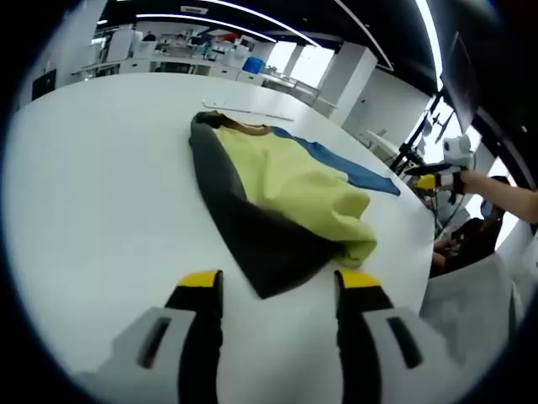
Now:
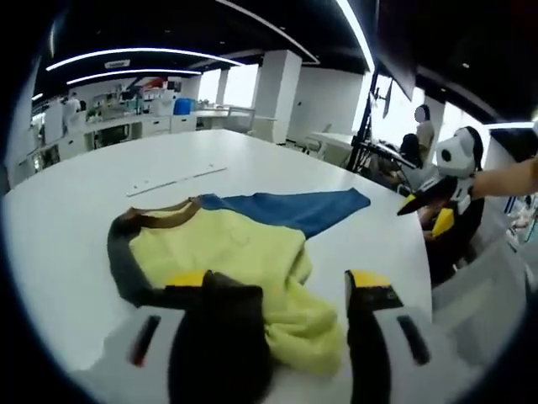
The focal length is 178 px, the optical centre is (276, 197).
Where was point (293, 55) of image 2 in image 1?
[371, 54]
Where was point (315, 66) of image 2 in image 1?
[388, 71]
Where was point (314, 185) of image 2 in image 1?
[360, 161]
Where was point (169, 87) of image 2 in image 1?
[243, 44]
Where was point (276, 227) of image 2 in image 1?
[327, 166]
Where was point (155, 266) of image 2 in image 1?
[232, 146]
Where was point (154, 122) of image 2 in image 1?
[222, 70]
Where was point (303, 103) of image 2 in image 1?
[367, 101]
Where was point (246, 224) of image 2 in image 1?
[306, 154]
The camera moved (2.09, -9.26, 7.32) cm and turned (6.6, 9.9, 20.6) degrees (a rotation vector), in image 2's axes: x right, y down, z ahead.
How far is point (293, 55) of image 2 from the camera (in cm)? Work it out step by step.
In image 1: (371, 54)
Lens distortion: too large to triangulate
Depth ≈ 341.2 cm
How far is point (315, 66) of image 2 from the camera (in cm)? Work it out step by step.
In image 1: (388, 71)
Lens distortion: too large to triangulate
Depth ≈ 404.2 cm
